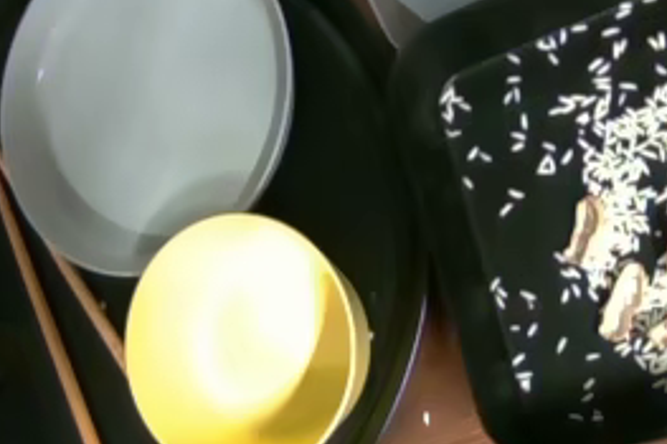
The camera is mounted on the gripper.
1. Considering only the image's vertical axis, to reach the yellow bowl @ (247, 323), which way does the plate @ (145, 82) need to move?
Down.
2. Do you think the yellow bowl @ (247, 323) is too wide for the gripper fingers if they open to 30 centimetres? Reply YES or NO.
NO.
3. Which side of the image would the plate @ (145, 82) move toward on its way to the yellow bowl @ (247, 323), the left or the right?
Right.
